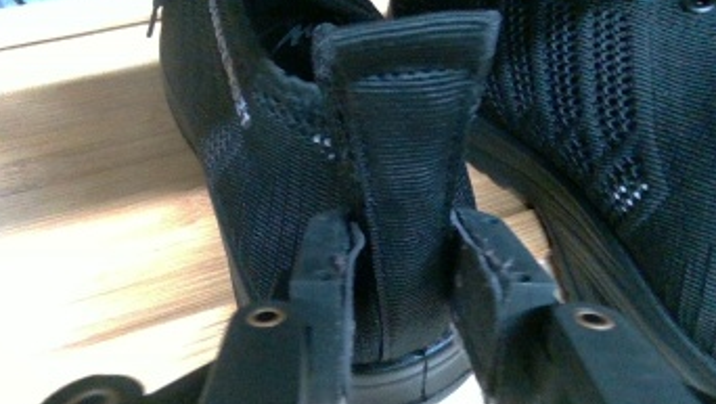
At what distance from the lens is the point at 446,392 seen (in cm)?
12.7

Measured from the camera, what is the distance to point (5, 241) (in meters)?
0.191

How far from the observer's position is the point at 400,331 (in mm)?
96

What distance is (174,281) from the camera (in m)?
0.184

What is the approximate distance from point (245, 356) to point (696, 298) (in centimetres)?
14.3

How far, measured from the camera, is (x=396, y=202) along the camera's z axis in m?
0.086

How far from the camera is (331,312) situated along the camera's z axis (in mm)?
74

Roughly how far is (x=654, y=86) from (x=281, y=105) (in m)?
0.114

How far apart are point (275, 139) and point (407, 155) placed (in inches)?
1.54

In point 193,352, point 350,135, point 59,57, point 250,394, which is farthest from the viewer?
point 59,57

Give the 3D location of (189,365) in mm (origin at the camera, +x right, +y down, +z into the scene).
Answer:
(-62, 60, 164)

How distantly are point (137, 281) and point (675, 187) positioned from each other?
196 millimetres

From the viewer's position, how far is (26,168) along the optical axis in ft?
0.695

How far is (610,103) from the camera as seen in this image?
14.5cm

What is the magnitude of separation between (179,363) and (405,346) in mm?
103

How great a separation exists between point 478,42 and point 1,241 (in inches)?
8.34

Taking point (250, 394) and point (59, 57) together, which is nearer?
point (250, 394)

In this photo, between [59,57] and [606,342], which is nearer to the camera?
[606,342]

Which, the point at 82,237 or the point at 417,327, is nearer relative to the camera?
the point at 417,327

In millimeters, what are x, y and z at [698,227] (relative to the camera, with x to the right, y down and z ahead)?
(102, 8, 134)

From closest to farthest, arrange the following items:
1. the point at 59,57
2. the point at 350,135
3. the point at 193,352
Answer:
the point at 350,135 → the point at 193,352 → the point at 59,57

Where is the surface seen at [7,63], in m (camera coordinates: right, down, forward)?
(-0.191, -0.075, 0.249)

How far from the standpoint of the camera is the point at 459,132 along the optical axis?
0.272 feet
